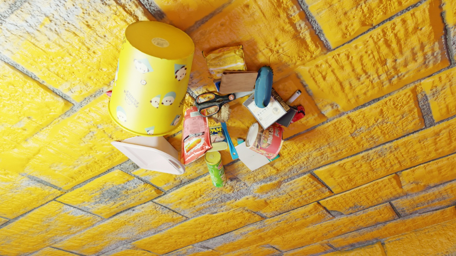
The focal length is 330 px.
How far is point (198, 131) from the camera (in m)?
1.10
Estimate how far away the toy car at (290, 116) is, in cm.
124.4
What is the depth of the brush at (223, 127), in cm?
120.2
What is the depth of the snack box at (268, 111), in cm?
115.2
